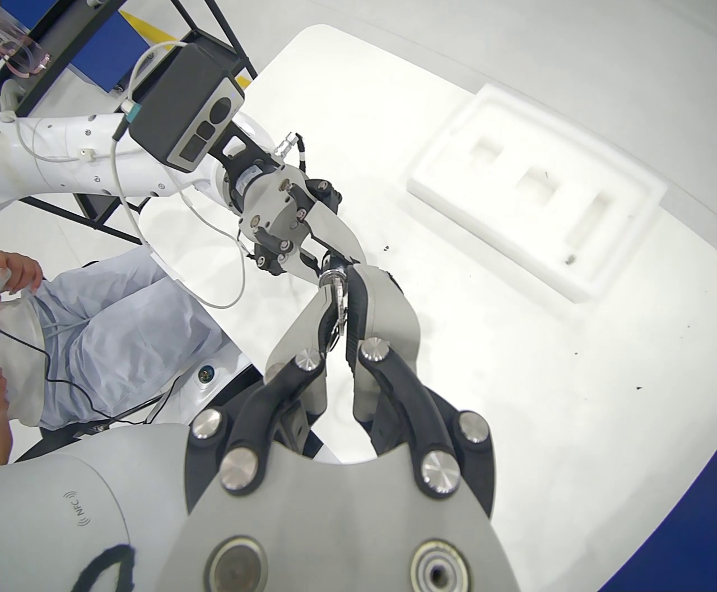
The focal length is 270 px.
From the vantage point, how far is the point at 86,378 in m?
0.554

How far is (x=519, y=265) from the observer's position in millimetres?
387

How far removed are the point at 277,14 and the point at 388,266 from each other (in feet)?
6.219

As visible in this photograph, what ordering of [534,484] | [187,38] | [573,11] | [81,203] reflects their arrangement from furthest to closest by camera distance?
[573,11], [187,38], [81,203], [534,484]

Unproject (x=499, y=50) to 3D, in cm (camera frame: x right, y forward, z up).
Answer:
(67.5, 114.2, 105.5)

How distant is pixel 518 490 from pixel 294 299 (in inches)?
16.72

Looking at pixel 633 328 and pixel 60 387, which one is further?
pixel 60 387

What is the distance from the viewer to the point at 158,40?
159.2 centimetres

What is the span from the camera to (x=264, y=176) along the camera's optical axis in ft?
0.785

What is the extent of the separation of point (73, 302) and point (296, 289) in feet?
1.977

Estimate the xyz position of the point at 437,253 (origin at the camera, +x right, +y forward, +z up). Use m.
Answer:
(0.134, 0.419, 0.045)

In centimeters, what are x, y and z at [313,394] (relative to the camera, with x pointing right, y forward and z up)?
(-1.2, 8.4, -3.5)

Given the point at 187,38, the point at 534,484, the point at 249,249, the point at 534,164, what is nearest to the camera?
the point at 534,484

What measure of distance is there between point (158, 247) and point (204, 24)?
1909 millimetres

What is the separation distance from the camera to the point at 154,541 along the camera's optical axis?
10.74 inches

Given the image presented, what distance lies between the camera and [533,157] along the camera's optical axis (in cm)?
38.3

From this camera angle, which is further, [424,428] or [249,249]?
[249,249]

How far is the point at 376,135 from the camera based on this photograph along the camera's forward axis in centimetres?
47.7

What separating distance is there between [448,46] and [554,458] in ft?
5.286

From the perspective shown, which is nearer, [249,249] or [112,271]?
[249,249]

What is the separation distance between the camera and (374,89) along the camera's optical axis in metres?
0.492

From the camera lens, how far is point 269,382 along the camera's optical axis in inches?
3.20

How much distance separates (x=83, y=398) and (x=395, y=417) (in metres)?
0.814
